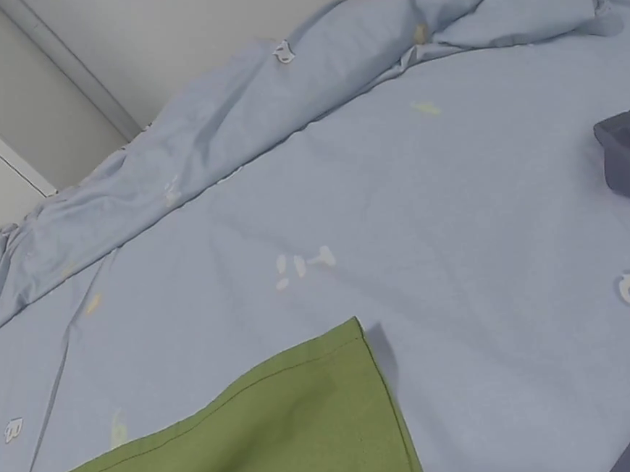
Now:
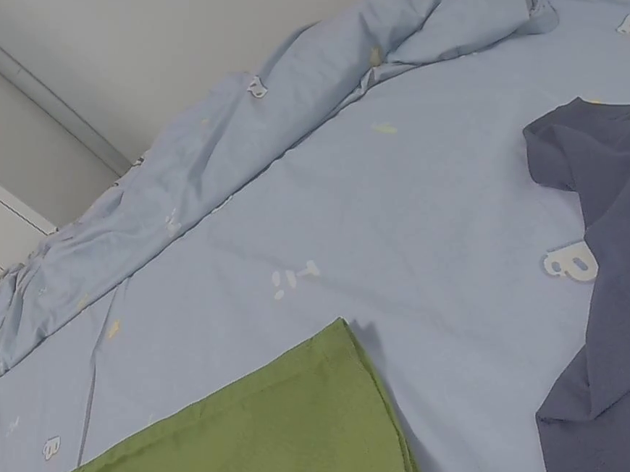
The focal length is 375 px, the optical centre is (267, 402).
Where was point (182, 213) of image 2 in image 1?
[184, 181]
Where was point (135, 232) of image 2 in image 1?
[131, 198]
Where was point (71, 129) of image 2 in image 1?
[85, 90]
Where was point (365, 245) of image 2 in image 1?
[395, 234]
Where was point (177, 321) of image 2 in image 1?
[161, 302]
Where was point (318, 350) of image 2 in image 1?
[326, 359]
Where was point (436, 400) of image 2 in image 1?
[474, 447]
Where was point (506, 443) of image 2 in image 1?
out of view
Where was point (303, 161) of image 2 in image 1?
[327, 135]
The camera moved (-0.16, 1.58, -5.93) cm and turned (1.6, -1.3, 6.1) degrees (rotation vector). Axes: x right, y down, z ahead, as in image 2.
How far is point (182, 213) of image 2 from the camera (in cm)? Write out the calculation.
In image 1: (184, 181)
Lens distortion: too large to triangulate
Depth by eye ~ 50.0 cm
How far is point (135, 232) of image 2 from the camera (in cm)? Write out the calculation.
In image 1: (131, 198)
Lens distortion: too large to triangulate
Depth by eye ~ 56.0 cm
